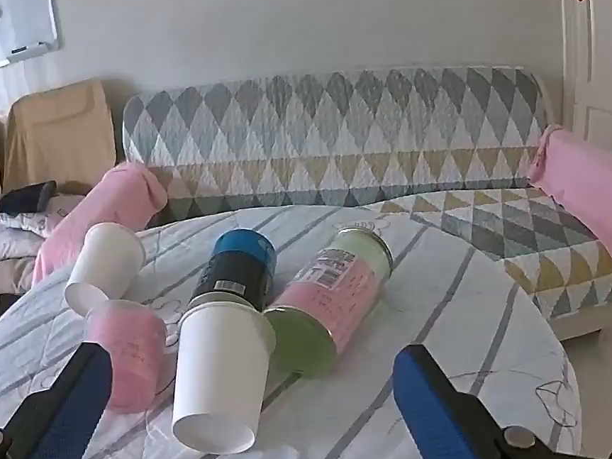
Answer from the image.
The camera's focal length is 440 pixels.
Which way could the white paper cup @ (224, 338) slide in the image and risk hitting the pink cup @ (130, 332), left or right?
Left.
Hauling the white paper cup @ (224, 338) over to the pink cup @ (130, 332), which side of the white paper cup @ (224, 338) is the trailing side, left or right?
Right.
